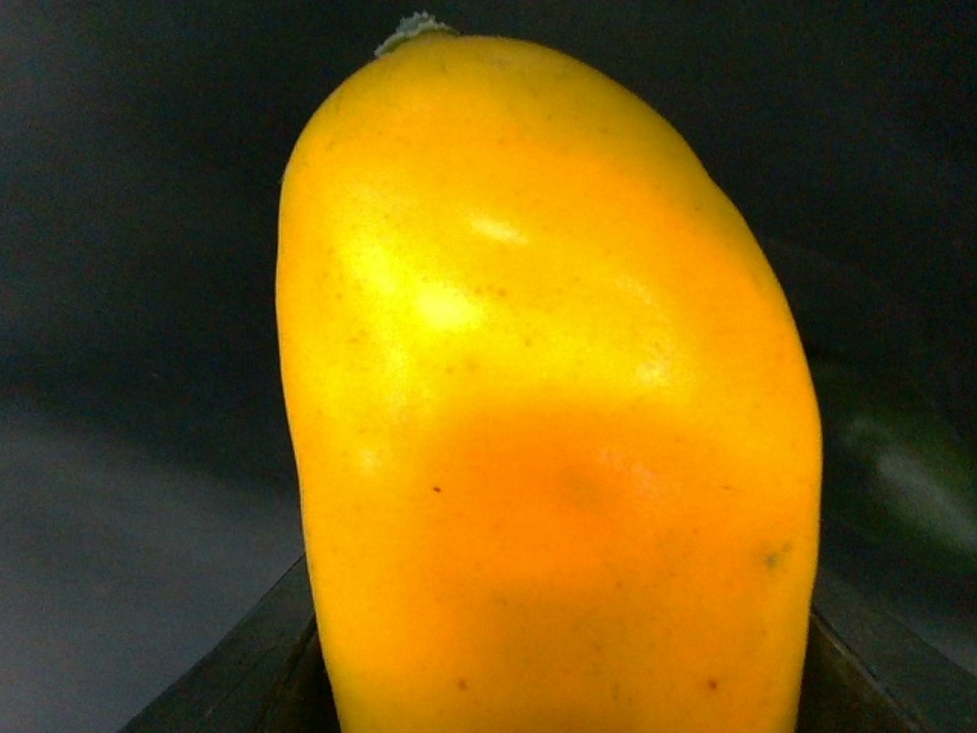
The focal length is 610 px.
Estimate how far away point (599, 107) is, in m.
0.063
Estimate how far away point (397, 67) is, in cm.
6.4
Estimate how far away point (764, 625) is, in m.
0.062
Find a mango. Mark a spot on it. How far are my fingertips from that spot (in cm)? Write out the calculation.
Where the fingertips would meet: pixel (536, 510), depth: about 10.0 cm
Mango: pixel (550, 399), depth: about 5.7 cm
Forward = object depth - fingertip depth = 5.7 - 10.0 = -4.3 cm
Right of the fingertips: about -0.2 cm
Down from the fingertips: about -2.0 cm
Straight-line distance = sqrt(forward^2 + right^2 + down^2) = sqrt((-4.3)^2 + (-0.2)^2 + (-2.0)^2) = 4.7 cm
